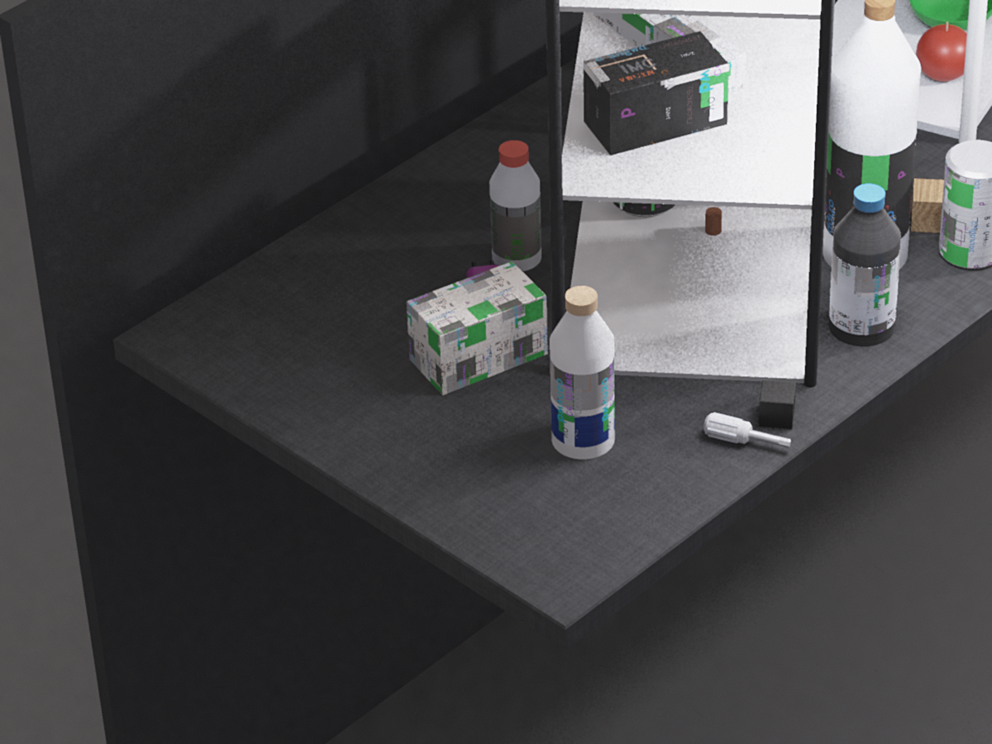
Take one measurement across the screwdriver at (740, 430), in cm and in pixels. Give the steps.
True size ≈ 8.5 cm
Opposite edges: (704, 422), (789, 443)
Apparent size = sqrt((789 - 704)^2 + (443 - 422)^2) = 88 px
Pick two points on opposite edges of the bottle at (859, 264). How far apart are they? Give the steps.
True size ≈ 6.5 cm
Opposite edges: (831, 263), (897, 267)
Apparent size = sqrt((897 - 831)^2 + (267 - 263)^2) = 66 px
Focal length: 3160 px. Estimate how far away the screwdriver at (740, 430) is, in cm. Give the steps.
Distance from the camera = focal length * true size / apparent size = 3160 * 8.5 / 88 = 305.2 cm
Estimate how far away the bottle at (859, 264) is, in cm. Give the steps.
Distance from the camera = focal length * true size / apparent size = 3160 * 6.5 / 66 = 311.2 cm
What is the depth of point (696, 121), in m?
3.084
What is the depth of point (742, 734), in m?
3.983
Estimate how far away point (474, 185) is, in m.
3.410
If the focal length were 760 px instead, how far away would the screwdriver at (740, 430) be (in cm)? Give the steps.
Distance from the camera = focal length * true size / apparent size = 760 * 8.5 / 88 = 73.4 cm
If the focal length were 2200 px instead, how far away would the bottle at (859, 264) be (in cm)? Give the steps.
Distance from the camera = focal length * true size / apparent size = 2200 * 6.5 / 66 = 216.7 cm
